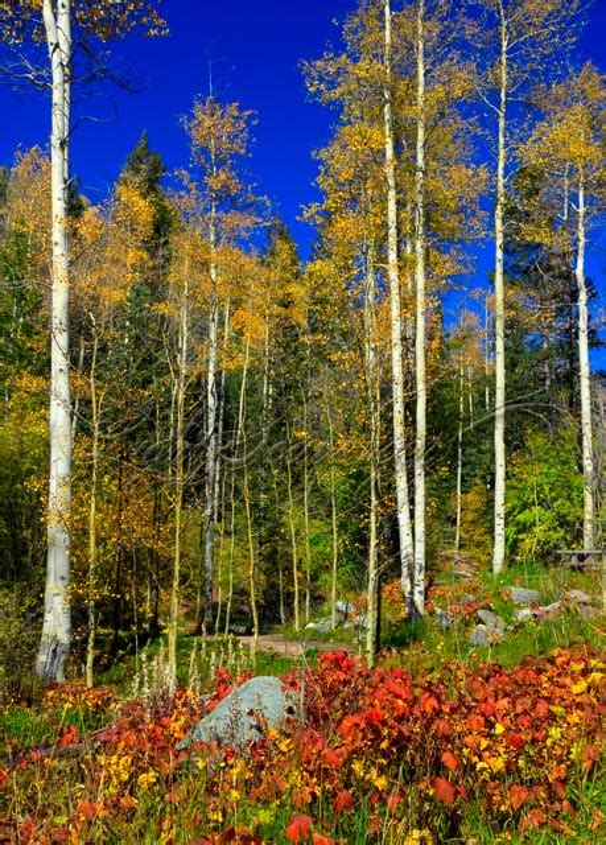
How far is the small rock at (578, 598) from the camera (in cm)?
860.2
